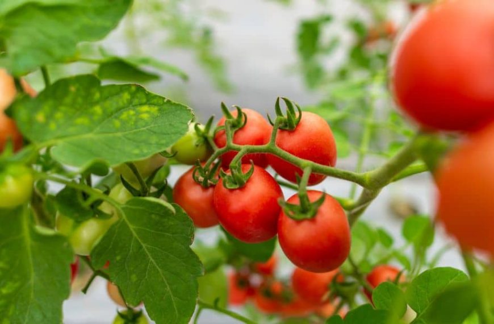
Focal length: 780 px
**I need to know: is the tomato cluster at [265, 192] over 90 cm from the camera?
a. No
b. Yes**
a. No

**camera to the spot at pixel [447, 109] distance pls
a. 26.2 cm
b. 60.7 cm
c. 39.8 cm
d. 92.4 cm**
a. 26.2 cm

**What's the camera depth reading for the tomato at [316, 236]?
a. 33.7 cm
b. 18.3 cm**
a. 33.7 cm

**What's the z-distance of the leaf with spots at [100, 121] from the camera?
a. 54.4 cm
b. 33.4 cm
c. 20.5 cm**
b. 33.4 cm

**Determine the distance from the tomato cluster at [265, 192] to the tomato at [316, 236].
a. 1.6 cm
b. 3.4 cm
c. 7.2 cm**
b. 3.4 cm

